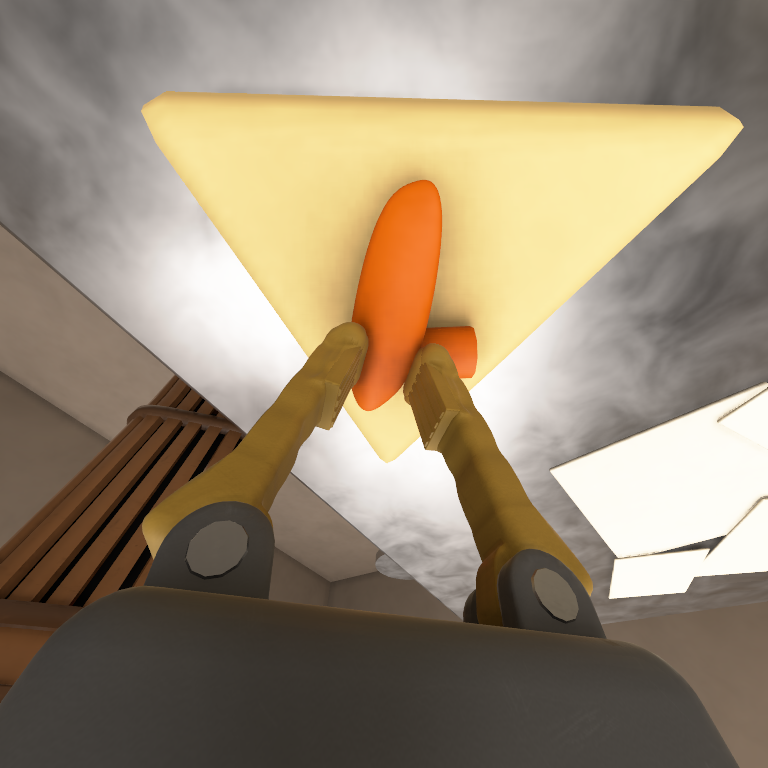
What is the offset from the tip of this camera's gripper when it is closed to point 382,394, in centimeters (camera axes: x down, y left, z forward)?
(1.5, 0.2, 0.1)

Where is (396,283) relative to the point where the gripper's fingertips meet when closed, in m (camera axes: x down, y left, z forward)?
(-0.029, -0.004, -0.020)

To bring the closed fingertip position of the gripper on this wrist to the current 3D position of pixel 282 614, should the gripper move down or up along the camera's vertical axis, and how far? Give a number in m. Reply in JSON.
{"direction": "down", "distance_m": 0.039}

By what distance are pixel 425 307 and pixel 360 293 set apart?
2.8 cm

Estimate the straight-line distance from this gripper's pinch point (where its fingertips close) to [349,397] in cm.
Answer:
6.4

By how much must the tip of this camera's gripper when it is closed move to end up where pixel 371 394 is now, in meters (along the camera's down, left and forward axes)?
(0.015, 0.007, 0.001)

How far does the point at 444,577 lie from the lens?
473 mm

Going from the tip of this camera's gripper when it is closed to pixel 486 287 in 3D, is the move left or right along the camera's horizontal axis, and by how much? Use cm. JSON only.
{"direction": "right", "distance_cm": 4.9}

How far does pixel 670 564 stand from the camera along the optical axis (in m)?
0.419

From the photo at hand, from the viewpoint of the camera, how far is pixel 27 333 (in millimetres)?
1084

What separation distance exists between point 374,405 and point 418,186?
0.294 feet

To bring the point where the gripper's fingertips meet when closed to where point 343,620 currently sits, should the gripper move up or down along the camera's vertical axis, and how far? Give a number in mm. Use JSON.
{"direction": "down", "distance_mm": 41}

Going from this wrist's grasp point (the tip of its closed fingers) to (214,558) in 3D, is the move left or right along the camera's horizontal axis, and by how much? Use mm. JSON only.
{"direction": "left", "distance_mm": 29}

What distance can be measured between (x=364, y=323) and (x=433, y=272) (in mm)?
34

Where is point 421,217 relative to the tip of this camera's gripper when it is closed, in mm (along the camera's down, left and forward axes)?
(-51, -12, -26)

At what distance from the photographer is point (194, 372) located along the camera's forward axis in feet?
0.815

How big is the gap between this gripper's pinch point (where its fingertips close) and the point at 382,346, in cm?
1.2

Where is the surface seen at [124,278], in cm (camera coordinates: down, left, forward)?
(-7.1, 17.6, 20.4)

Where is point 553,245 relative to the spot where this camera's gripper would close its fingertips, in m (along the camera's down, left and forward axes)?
(-0.053, -0.076, 0.002)

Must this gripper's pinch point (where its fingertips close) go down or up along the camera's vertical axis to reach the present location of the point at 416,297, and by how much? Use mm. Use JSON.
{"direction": "up", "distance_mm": 24}
